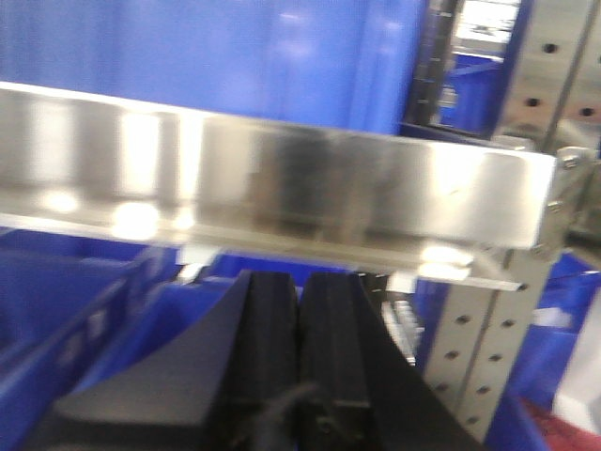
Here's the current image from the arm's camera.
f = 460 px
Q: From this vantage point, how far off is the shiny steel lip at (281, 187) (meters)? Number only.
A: 0.317
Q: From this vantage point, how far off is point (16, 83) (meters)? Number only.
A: 0.324
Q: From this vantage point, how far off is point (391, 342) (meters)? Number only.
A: 0.087
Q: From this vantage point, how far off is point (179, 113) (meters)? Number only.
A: 0.301
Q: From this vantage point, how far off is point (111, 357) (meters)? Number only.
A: 0.757
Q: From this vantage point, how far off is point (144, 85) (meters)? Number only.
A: 0.347
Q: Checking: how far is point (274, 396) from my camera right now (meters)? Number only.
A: 0.073
